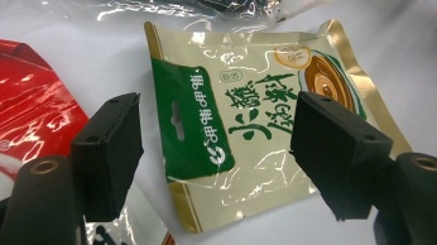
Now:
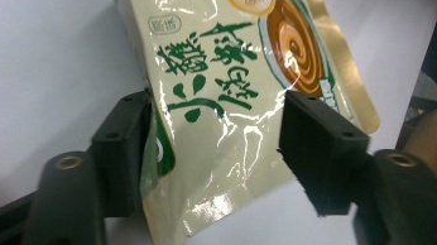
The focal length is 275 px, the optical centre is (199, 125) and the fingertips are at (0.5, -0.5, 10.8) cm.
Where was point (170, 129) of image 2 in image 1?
[231, 143]
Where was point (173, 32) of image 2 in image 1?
[236, 80]
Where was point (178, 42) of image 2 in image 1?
[240, 87]
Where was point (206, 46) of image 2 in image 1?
[259, 89]
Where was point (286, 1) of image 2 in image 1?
[320, 59]
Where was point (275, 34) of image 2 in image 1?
[311, 82]
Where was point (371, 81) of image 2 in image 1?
[405, 122]
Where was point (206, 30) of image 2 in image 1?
[259, 79]
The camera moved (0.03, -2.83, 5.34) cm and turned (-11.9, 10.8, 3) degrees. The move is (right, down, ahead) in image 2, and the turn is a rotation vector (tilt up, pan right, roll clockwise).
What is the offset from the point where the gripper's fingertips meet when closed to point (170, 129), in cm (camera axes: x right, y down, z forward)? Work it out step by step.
Match in image 1: (231, 143)
Lens distortion: small
Corrected for the turn = (231, 143) rotated by (11.9, -10.8, -3) degrees = (178, 85)
Parallax in y = 85 - 129 = -44 px
Pixels from centre = 85 - 125 = -40 px
Depth = (focal length × move down - pixels from centre × move ahead) / parallax = (275 × (-2.83) - (-40) × 5.34) / (-44) = (-778.25 - (-213.6)) / (-44) = -564.65 / (-44) = 12.8 cm
Right of the camera = (x - centre x) × depth / focal length = (170 - 199) × 12.8 / 275 = -1.3 cm
Down from the camera = (y - centre y) × depth / focal length = (129 - 125) × 12.8 / 275 = 0.2 cm
From the fingertips = (right, down, depth) - fingertips = (-1.3, 0.2, 12.8) - (0.5, -0.5, 10.8) = (-1.8, 0.7, 2.0) cm
Is that point where the fingertips would close? no
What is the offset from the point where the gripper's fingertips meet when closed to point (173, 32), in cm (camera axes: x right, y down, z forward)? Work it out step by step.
Match in image 1: (236, 80)
Lens distortion: small, but the parallax is too slight for a reliable depth
Estimated depth ≈ 13.4 cm
Right of the camera = (x - centre x) × depth / focal length = (173 - 199) × 13.4 / 275 = -1.3 cm
Down from the camera = (y - centre y) × depth / focal length = (32 - 125) × 13.4 / 275 = -4.5 cm
From the fingertips = (right, down, depth) - fingertips = (-1.3, -4.5, 13.4) - (0.5, -0.5, 10.8) = (-1.8, -4.0, 2.6) cm
Is that point where the fingertips would close? no
